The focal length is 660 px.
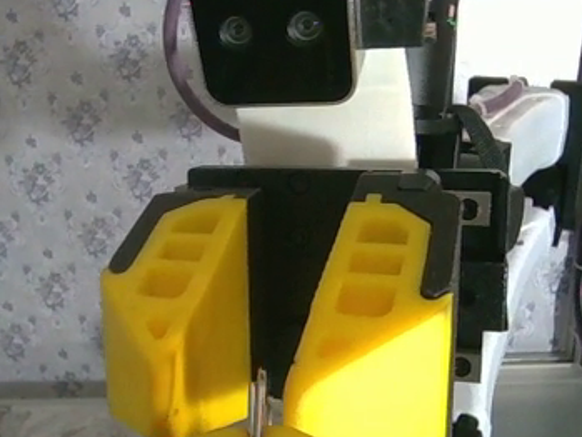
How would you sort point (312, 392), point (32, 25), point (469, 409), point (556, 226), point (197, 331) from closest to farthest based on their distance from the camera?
1. point (312, 392)
2. point (197, 331)
3. point (469, 409)
4. point (556, 226)
5. point (32, 25)

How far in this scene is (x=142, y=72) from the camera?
2.195ft

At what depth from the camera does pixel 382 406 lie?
114mm

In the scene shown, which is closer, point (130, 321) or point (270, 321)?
point (130, 321)

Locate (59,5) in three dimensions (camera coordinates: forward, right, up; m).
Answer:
(0.643, -0.234, 0.214)

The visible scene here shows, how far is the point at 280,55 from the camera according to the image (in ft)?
0.56

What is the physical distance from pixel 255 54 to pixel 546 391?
65.1 cm

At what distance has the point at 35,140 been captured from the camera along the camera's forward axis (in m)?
0.69

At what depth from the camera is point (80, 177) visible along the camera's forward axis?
0.70m

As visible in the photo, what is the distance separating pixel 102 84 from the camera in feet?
2.20

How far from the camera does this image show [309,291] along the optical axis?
0.601 ft

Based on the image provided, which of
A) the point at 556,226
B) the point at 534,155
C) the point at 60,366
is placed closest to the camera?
the point at 534,155

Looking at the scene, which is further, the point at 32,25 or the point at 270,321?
the point at 32,25

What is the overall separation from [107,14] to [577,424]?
620mm

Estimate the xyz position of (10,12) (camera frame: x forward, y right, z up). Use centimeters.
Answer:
(64.2, -28.4, 20.9)

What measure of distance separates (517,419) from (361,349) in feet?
2.04

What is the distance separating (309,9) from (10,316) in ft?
2.29

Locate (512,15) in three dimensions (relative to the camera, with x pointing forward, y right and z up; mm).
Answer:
(668, 220, 201)

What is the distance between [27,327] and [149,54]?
35.5cm

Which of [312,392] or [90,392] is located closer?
[312,392]

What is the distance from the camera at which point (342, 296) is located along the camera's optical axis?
12.6cm

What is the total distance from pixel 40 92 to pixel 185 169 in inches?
6.77

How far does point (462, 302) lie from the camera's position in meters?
0.18
